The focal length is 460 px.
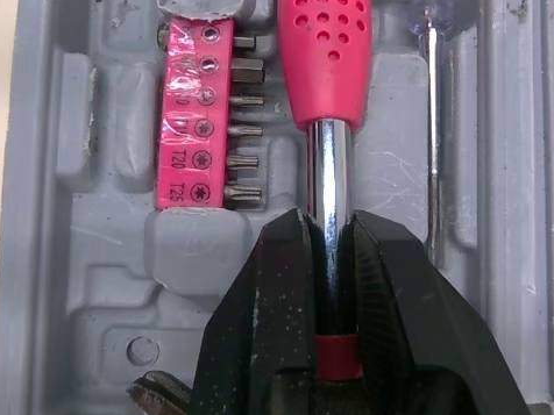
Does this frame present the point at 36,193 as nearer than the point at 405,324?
No

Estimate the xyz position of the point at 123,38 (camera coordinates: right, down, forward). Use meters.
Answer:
(-0.041, -0.045, 0.121)

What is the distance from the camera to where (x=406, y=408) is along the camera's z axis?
61 millimetres

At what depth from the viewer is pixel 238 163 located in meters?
0.109

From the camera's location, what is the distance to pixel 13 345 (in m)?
0.102

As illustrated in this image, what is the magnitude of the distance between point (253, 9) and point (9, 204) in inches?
2.82

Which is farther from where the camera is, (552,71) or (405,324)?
(552,71)

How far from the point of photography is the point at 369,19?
10.3 centimetres

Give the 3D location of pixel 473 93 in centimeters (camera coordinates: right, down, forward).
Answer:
(4.7, -2.7, 10.7)

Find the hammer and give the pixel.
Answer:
(322, 11)

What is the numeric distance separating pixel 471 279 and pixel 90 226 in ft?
0.306

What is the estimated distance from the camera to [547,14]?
0.341 ft

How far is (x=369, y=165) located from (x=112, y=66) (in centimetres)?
6.7

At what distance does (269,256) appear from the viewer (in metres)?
0.078

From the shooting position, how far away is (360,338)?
0.288ft

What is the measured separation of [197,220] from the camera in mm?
104

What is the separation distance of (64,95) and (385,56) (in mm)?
76
